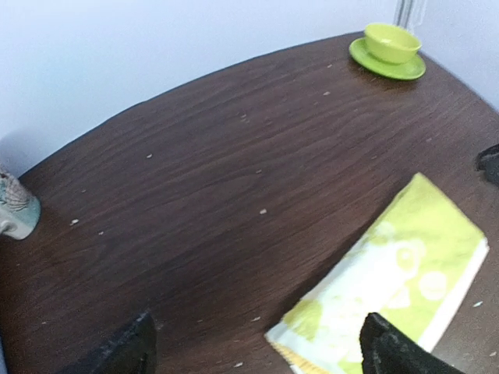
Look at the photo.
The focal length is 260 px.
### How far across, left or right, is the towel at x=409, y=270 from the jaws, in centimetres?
14.6 to the right

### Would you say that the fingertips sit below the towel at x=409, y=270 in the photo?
yes

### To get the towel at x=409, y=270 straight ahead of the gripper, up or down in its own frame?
down

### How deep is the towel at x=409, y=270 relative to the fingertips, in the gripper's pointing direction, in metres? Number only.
0.107

